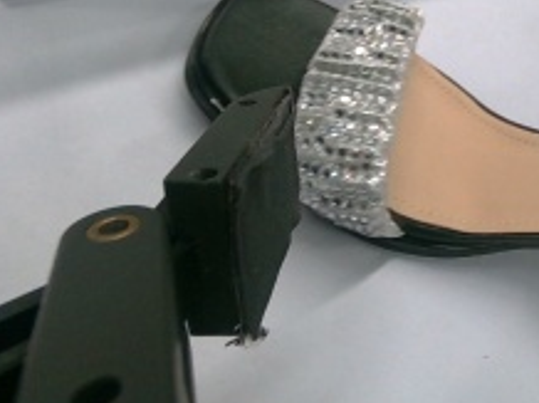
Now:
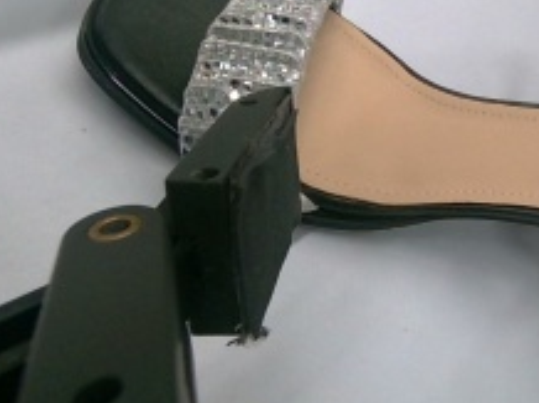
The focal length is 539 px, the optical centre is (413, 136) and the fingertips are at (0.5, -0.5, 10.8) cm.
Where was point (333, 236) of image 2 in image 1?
[417, 263]
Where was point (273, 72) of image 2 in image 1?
[373, 104]
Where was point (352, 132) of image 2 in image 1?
[436, 162]
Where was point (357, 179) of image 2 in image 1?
[440, 207]
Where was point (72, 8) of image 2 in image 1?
[178, 42]
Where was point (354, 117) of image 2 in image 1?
[435, 149]
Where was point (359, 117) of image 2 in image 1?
[441, 149]
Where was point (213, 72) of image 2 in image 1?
[317, 103]
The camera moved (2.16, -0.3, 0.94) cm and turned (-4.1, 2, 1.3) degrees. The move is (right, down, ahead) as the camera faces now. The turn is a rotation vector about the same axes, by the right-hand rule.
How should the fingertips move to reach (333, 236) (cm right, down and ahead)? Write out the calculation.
In image 1: (417, 263)
Lens distortion: small
Corrected for the turn = (417, 263) rotated by (4.1, -2, -1.3) degrees = (401, 223)
Parallax in x = 401 - 333 = 68 px
Pixels from centre = 401 - 413 = -12 px
Depth = (focal length * move right - pixels from centre * move ahead) / parallax = (539 * 2.16 - (-12) * 0.94) / 68 = (1164.24 - (-11.28)) / 68 = 1175.52 / 68 = 17.3 cm
Right of the camera = (x - centre x) * depth / focal length = (333 - 413) * 17.3 / 539 = -2.6 cm
Down from the camera = (y - centre y) * depth / focal length = (236 - 136) * 17.3 / 539 = 3.2 cm
Offset = (right, down, depth) - fingertips = (-2.6, 3.2, 17.3) - (0.5, -0.5, 10.8) = (-3.1, 3.7, 6.5) cm
Is that point where the fingertips would close? no
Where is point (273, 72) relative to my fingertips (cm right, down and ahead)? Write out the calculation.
In image 1: (373, 104)
Lens distortion: small
Corrected for the turn = (373, 104) rotated by (4.1, -2, -1.3) degrees = (353, 66)
Parallax in x = 353 - 273 = 80 px
Pixels from centre = 353 - 413 = -60 px
Depth = (focal length * move right - pixels from centre * move ahead) / parallax = (539 * 2.16 - (-60) * 0.94) / 80 = (1164.24 - (-56.4)) / 80 = 1220.64 / 80 = 15.3 cm
Right of the camera = (x - centre x) * depth / focal length = (273 - 413) * 15.3 / 539 = -4.0 cm
Down from the camera = (y - centre y) * depth / focal length = (72 - 136) * 15.3 / 539 = -1.8 cm
Offset = (right, down, depth) - fingertips = (-4.0, -1.8, 15.3) - (0.5, -0.5, 10.8) = (-4.5, -1.3, 4.5) cm
Is that point where the fingertips would close? no
